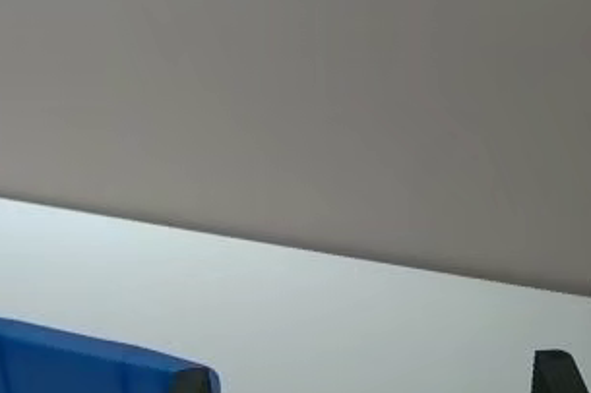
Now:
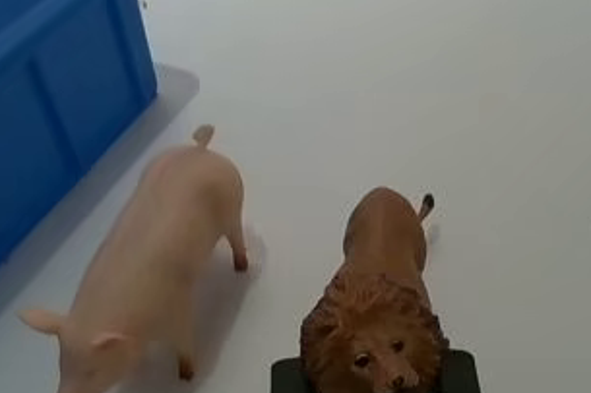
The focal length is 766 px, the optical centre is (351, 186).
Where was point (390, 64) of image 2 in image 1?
out of view
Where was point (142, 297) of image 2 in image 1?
out of view
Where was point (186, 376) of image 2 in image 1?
out of view
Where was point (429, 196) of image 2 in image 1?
out of view
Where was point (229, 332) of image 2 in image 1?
out of view
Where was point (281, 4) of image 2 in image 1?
out of view
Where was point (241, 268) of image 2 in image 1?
out of view
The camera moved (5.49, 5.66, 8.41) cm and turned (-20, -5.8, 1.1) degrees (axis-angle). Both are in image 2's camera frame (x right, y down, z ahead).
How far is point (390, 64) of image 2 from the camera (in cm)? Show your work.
In image 1: out of view, so can't triangulate
Estimated depth ~ 34.8 cm
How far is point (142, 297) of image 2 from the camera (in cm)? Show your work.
In image 1: out of view, so can't triangulate
Estimated depth ~ 20.2 cm
